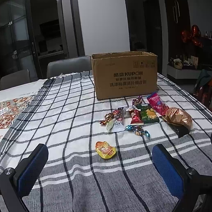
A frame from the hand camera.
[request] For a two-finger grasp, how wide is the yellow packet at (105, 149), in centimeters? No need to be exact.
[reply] 3 centimeters
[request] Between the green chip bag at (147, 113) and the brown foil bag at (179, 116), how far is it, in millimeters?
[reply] 99 millimeters
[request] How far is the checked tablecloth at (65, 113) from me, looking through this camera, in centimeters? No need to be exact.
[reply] 42 centimeters
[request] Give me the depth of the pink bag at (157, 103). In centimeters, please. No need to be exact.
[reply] 35 centimeters
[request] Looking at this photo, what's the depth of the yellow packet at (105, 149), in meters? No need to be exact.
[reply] 0.25 meters
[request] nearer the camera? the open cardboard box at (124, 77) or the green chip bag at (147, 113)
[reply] the green chip bag
